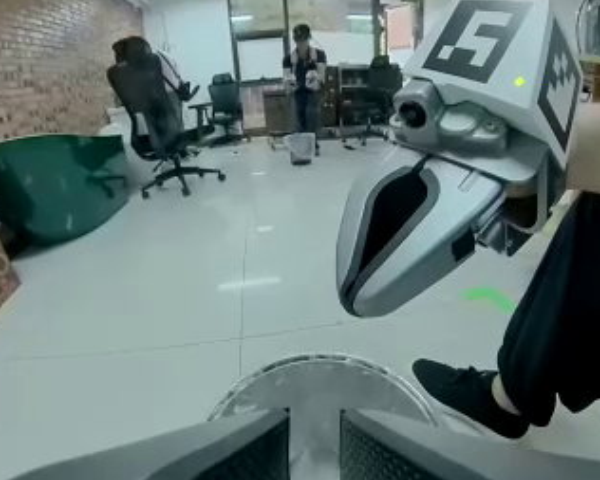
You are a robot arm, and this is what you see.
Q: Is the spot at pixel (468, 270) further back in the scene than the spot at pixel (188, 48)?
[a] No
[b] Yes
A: [a] No
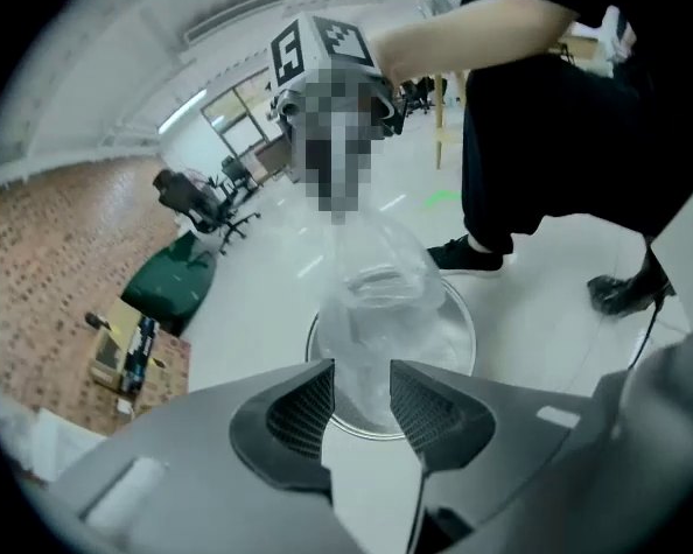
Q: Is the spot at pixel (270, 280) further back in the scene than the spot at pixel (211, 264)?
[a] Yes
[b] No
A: [b] No
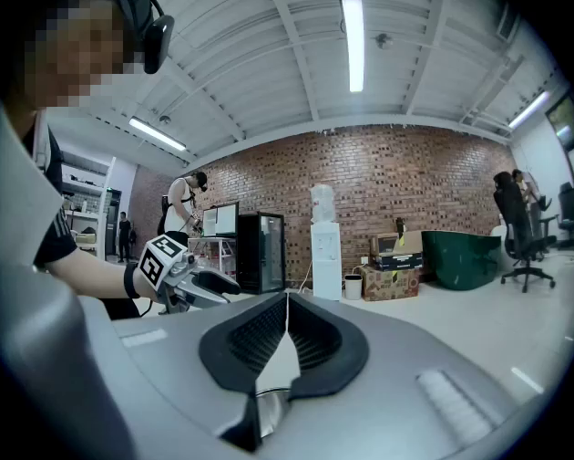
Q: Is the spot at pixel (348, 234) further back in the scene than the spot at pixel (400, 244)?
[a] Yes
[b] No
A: [a] Yes
